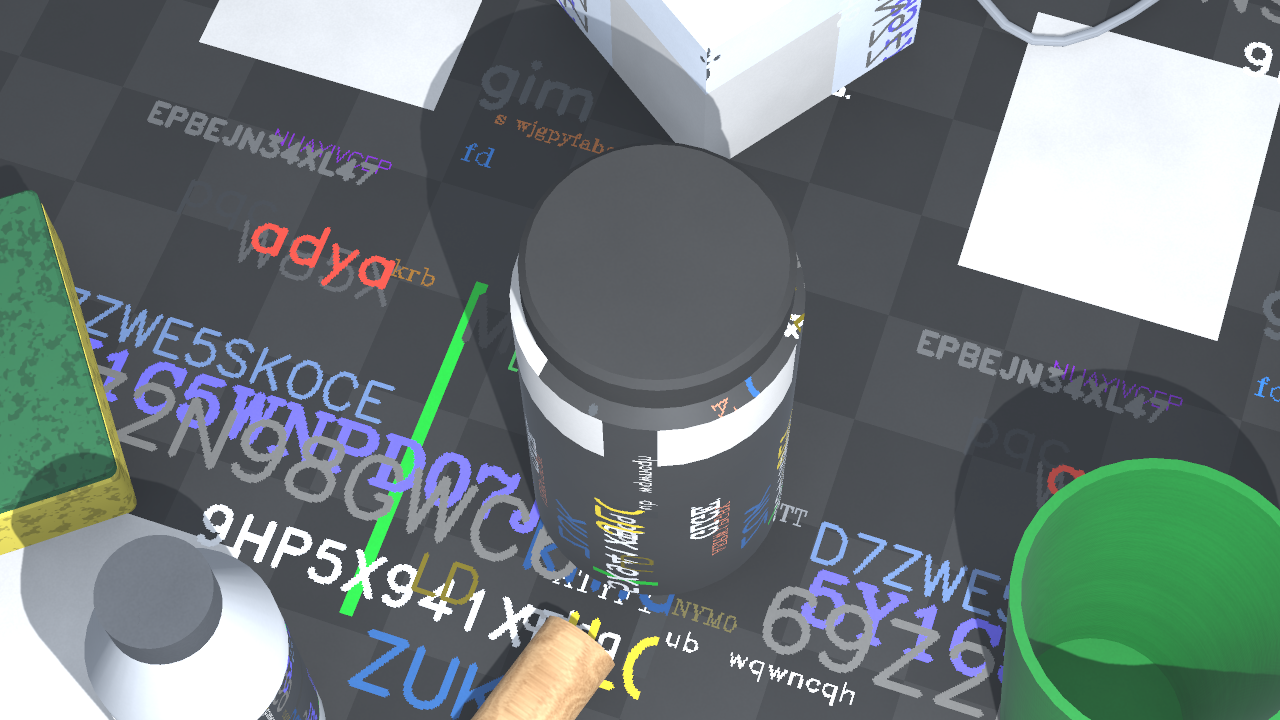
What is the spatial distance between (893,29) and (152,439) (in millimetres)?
278

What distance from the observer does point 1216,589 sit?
64.2 cm

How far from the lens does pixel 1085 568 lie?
0.654 metres

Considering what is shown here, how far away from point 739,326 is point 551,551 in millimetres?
163

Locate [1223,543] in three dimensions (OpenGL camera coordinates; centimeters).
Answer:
(15.8, -5.0, -62.6)

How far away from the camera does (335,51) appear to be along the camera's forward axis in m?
0.793

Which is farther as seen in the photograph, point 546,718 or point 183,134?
point 183,134

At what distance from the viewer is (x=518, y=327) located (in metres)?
0.598

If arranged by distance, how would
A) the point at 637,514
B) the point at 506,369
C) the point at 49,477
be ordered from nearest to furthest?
the point at 637,514, the point at 49,477, the point at 506,369

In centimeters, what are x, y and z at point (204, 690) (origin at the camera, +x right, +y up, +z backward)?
(-11.2, -8.5, -59.2)

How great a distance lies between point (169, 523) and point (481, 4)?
0.213 metres

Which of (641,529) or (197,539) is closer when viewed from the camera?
(641,529)

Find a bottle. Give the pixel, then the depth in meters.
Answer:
(192, 639), 0.574 meters

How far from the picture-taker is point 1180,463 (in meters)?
0.607

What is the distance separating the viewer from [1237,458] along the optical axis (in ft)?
2.384

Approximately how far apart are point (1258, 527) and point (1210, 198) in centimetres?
18.7

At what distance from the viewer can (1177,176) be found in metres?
0.769

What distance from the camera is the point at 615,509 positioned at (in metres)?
0.642
